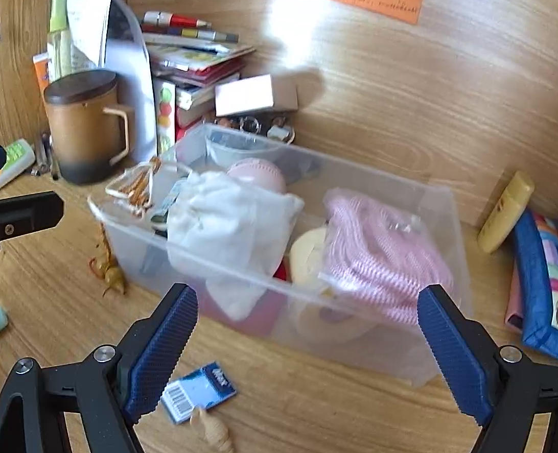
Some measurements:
Less than 10 inches between the lens and the white cloth located at 229,224?
yes
Estimate how far from the lens the yellow tube located at 505,212 is. (in inches) Roughly is fine.
11
Does the seashell located at 213,429 appear closer to the camera than the blue pouch located at 551,285 in this picture?
yes
Now find how far the blue pouch located at 551,285 is from the yellow tube located at 505,212. (in inches) Roughly is fine.
4
Is the blue barcode packet located at 198,390 nearer the camera than the brown lidded mug located at 84,127, or is it the reverse?
blue barcode packet
Tell me how far into the scene the surface at 509,314 sits, measured from the camera. (in inches) Roughly is fine.
10
